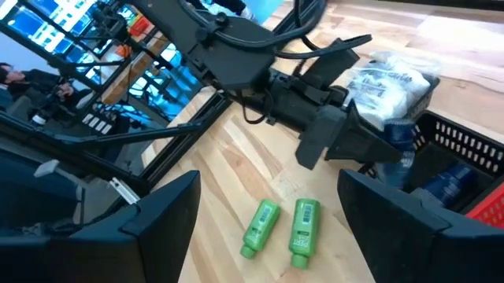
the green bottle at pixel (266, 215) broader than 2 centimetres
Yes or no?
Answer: Yes
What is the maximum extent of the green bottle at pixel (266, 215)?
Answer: ~9.9 centimetres
